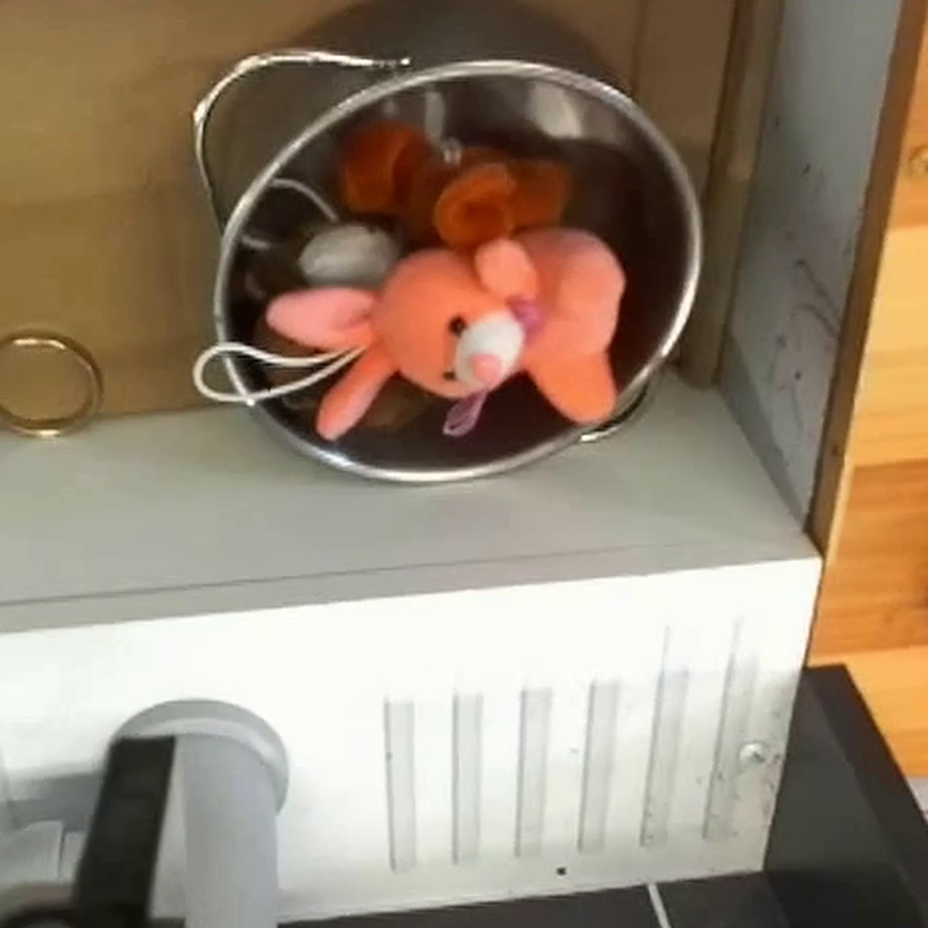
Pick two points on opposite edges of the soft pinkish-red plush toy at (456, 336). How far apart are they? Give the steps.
Actual size ≈ 7.4 cm
Opposite edges: (319, 349), (616, 321)
Size in the image = sqrt((616 - 319)^2 + (349 - 321)^2) = 298 px
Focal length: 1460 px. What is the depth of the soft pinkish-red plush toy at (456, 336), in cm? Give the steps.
Depth = focal length * actual size / size in the image = 1460 * 7.4 / 298 = 36.3 cm
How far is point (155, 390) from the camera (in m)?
0.420
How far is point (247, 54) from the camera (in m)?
0.360
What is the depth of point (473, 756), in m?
0.395
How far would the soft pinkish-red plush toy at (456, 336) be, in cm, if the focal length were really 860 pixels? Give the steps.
Depth = focal length * actual size / size in the image = 860 * 7.4 / 298 = 21.4 cm
